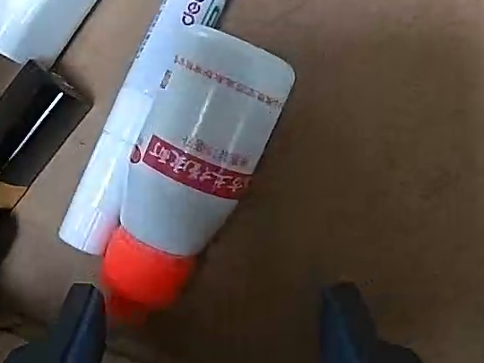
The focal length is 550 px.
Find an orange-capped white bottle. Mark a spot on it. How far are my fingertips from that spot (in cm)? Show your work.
Where the fingertips would meet: pixel (210, 313), depth: about 12.9 cm
Orange-capped white bottle: pixel (193, 139), depth: about 11.4 cm
Forward = object depth - fingertip depth = 11.4 - 12.9 = -1.5 cm
Right of the fingertips: about -0.4 cm
Down from the fingertips: about -4.1 cm
Straight-line distance = sqrt(forward^2 + right^2 + down^2) = sqrt((-1.5)^2 + (-0.4)^2 + (-4.1)^2) = 4.4 cm
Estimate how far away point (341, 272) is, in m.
0.127
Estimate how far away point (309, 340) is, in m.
0.127
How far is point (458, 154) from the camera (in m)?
0.124
